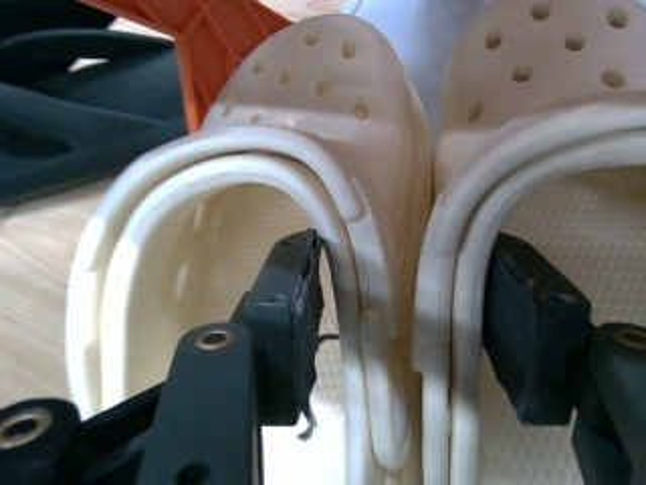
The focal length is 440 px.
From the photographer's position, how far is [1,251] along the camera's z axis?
0.31 metres

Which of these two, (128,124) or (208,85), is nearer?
(208,85)

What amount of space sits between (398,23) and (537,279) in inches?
9.89

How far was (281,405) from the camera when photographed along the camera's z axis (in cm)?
7.6

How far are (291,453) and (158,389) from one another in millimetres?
121

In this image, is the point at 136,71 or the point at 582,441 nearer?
the point at 582,441

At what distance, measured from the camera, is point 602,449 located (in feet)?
0.20

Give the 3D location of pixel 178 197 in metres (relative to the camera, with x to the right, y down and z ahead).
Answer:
(-0.035, -0.011, 0.111)

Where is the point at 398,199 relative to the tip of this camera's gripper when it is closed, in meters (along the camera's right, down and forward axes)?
(0.002, -0.019, 0.010)

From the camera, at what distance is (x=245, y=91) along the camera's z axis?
0.17 m

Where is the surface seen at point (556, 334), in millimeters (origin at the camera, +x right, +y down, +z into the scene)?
(38, 15, 68)

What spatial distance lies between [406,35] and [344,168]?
0.22 meters

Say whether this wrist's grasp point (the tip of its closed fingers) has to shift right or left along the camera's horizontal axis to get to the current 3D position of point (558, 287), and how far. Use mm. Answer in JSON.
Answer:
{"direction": "right", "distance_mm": 21}

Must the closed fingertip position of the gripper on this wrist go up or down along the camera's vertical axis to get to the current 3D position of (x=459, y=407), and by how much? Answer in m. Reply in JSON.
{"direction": "down", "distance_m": 0.028}

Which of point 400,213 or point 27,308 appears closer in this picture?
point 400,213

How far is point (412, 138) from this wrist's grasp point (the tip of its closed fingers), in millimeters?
57

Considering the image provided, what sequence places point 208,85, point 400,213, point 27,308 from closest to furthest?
point 400,213 < point 208,85 < point 27,308

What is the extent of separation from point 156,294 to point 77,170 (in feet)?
0.61

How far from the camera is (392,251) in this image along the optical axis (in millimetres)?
96

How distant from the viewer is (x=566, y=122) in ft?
0.23

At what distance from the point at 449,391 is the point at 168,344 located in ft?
0.36

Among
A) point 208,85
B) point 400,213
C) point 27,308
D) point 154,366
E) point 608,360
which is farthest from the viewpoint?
point 27,308

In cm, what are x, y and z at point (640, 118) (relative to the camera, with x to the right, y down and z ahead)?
(5.1, -2.0, 6.5)

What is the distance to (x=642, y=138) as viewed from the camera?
0.07 m

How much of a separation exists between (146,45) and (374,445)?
328 mm

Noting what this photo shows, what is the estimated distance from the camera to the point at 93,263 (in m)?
0.12

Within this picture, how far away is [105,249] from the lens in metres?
0.12
